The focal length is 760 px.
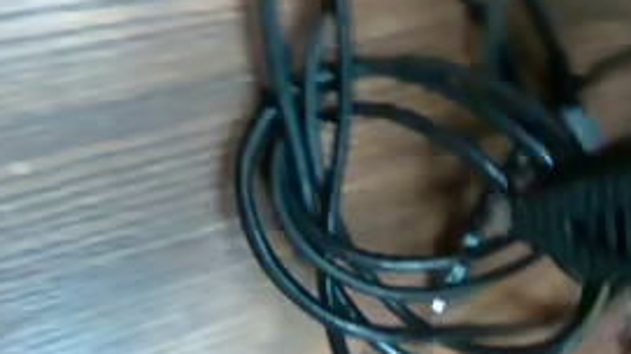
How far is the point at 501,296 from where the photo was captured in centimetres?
26.9

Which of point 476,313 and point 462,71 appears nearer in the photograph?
point 462,71

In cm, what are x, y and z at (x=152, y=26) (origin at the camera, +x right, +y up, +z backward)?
(-4.0, 3.7, -18.3)

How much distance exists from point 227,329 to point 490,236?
8.8 centimetres

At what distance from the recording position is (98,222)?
192 mm

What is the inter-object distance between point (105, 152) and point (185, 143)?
2.1 centimetres

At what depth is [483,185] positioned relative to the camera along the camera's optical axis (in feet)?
0.814

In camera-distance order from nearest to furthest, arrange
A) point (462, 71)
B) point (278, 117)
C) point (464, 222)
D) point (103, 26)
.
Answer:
point (103, 26), point (278, 117), point (462, 71), point (464, 222)

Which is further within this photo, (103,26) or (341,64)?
(341,64)

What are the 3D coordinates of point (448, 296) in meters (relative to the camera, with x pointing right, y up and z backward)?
(0.040, -0.036, -0.239)

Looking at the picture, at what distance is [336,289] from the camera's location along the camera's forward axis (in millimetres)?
224

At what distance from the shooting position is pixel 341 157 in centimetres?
21.4

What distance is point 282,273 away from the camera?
0.700ft

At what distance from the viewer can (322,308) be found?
220 millimetres

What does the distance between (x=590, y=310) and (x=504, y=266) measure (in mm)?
32

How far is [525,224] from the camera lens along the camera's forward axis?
0.676ft

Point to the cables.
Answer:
(341, 231)

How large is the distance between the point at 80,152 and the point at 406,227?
0.105 metres
